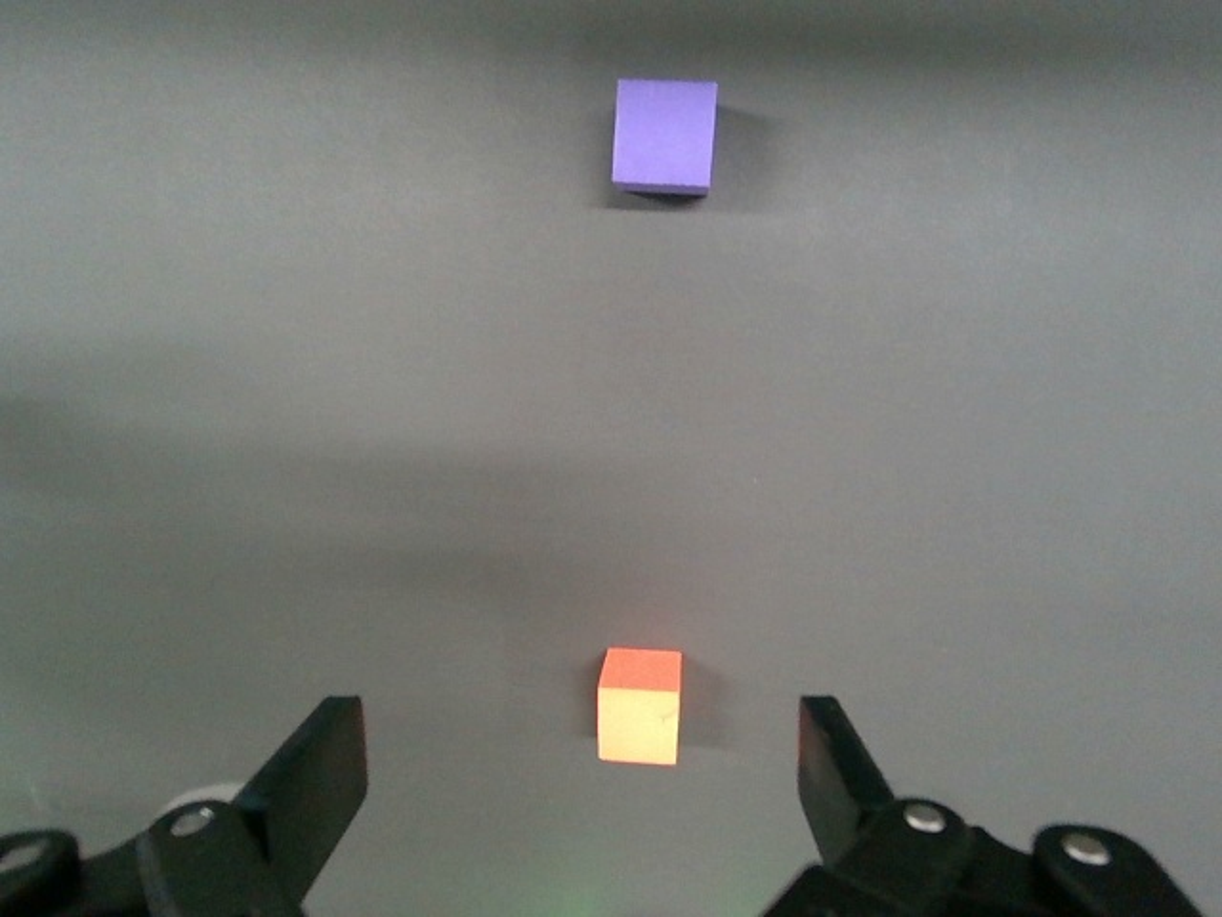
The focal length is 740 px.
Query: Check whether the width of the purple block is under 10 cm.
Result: Yes
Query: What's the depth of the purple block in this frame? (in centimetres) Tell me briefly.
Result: The camera is 45.4 cm from the purple block.
